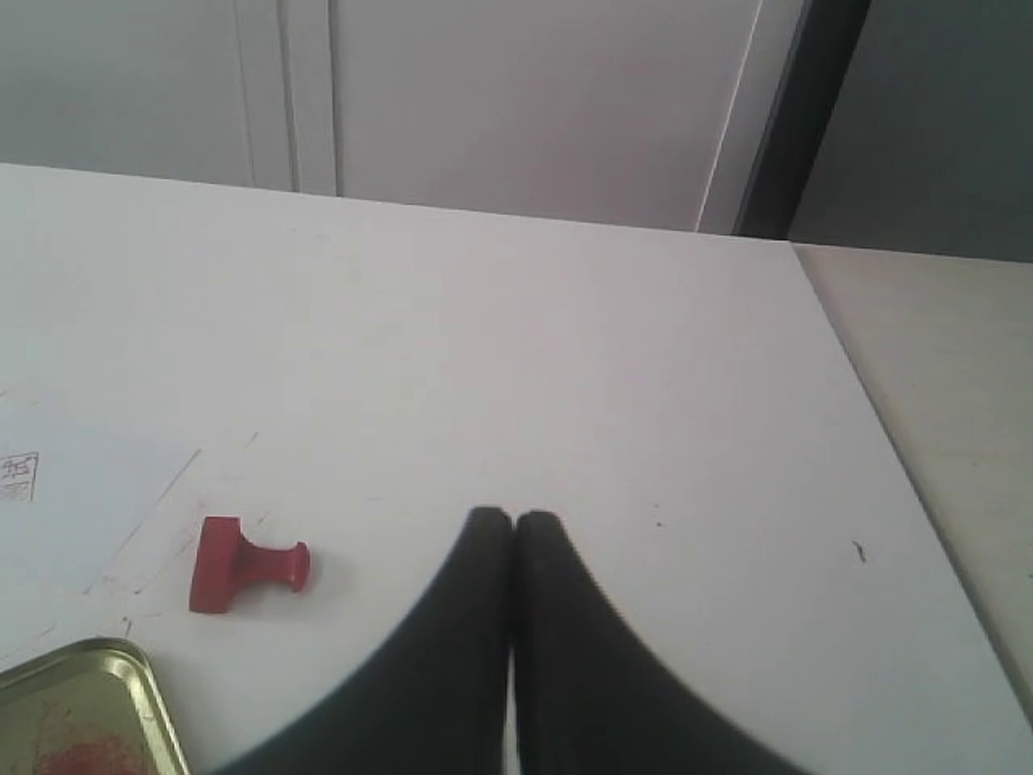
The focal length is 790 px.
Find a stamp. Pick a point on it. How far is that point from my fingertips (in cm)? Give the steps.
Where the fingertips would meet: pixel (510, 565), depth ~ 12.0 cm
Stamp: pixel (244, 565), depth ~ 39.6 cm
Forward = object depth - fingertip depth = 39.6 - 12.0 = 27.6 cm
Right of the fingertips ~ -13.3 cm
Down from the fingertips ~ 7.3 cm
Total distance = sqrt(forward**2 + right**2 + down**2) = sqrt(27.6**2 + (-13.3)**2 + 7.3**2) = 31.5 cm
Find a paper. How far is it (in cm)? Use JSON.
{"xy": [65, 486], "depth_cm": 44.2}
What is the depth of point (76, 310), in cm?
56.2
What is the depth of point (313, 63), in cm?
83.3
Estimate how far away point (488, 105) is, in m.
0.865
